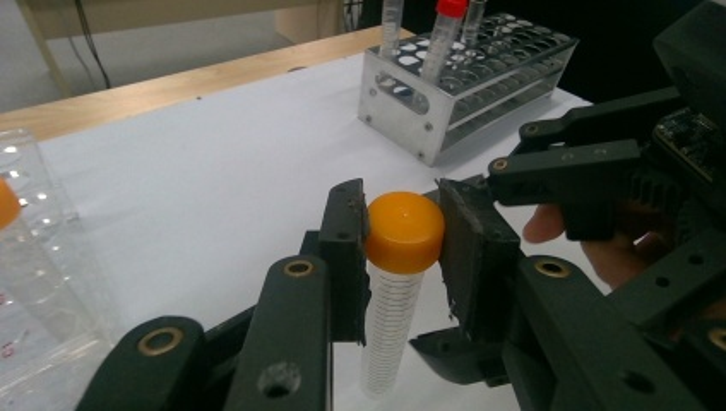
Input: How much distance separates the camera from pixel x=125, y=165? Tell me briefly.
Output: In camera coordinates, pixel x=125, y=165 has a depth of 11.9 inches.
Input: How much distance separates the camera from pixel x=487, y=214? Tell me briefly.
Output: In camera coordinates, pixel x=487, y=214 has a depth of 3.4 inches.
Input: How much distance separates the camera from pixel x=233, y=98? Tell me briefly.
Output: In camera coordinates, pixel x=233, y=98 has a depth of 15.4 inches.
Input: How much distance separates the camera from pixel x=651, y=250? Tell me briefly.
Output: In camera coordinates, pixel x=651, y=250 has a depth of 5.8 inches.
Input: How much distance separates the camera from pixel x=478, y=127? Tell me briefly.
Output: In camera coordinates, pixel x=478, y=127 has a depth of 14.5 inches.
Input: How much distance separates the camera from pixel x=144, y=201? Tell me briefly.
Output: In camera coordinates, pixel x=144, y=201 has a depth of 10.9 inches.
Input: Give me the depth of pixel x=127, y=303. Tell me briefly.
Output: In this image, the depth of pixel x=127, y=303 is roughly 8.6 inches.
